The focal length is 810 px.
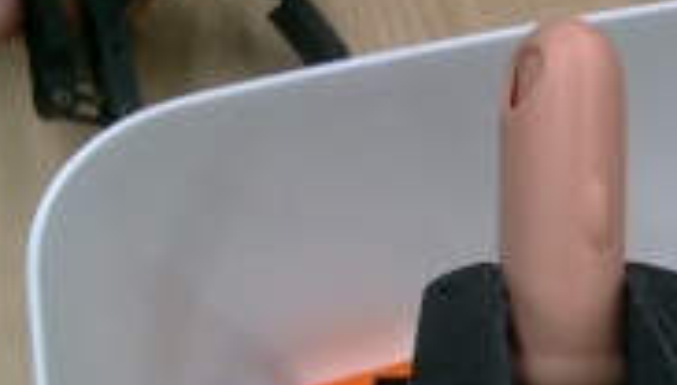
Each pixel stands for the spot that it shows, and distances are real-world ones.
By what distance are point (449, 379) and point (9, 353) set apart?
0.889 ft

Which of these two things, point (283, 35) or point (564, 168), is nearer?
point (564, 168)

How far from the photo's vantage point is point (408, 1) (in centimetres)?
41.6

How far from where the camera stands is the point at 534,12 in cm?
41.0

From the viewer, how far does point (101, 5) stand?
1.032 feet

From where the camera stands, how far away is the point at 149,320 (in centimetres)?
20.9

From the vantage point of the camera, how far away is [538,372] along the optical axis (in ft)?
0.314

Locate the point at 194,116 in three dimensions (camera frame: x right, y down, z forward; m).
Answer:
(-0.029, -0.015, 0.181)

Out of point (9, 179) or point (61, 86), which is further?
point (9, 179)

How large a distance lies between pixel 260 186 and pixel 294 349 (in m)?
0.087

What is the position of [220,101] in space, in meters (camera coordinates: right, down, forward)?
(-0.024, -0.019, 0.180)

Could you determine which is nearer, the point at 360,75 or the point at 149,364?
the point at 360,75

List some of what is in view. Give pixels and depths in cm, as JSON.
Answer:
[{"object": "peach cap", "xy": [564, 201], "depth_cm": 9.8}]

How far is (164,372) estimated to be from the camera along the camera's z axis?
219mm

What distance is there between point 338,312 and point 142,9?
0.593ft

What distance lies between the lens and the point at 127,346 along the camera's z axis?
0.643ft

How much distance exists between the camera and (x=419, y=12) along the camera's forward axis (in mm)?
411

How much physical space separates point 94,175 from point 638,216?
0.185 metres
